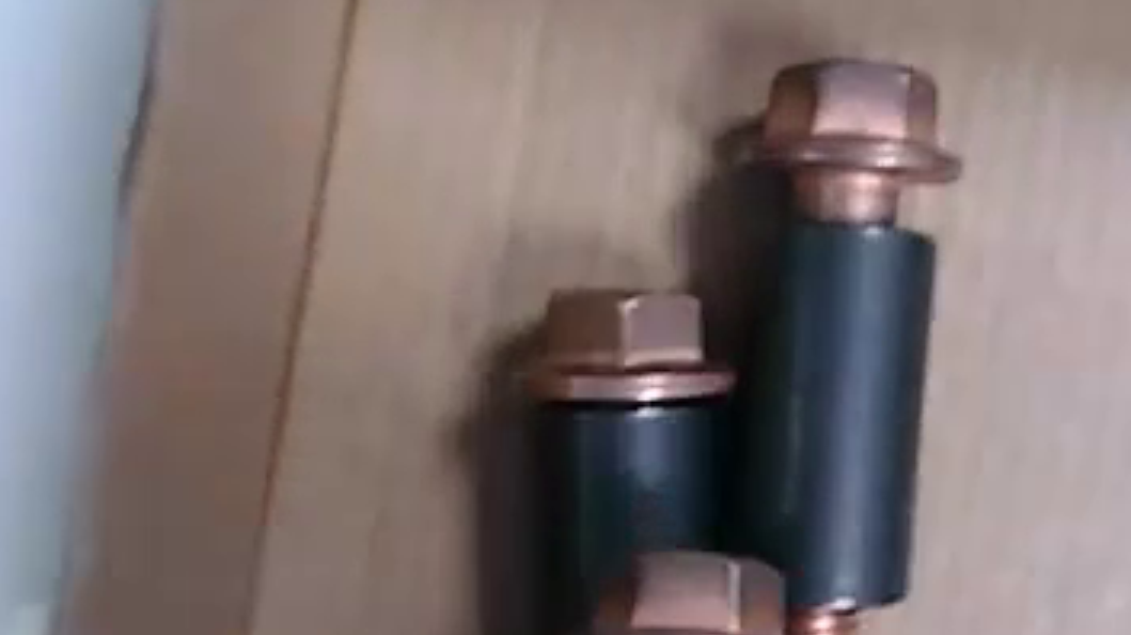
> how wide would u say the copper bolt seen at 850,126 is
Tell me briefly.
Looks like 1.7 cm.
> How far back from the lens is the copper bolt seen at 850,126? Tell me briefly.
13.6 cm, roughly.
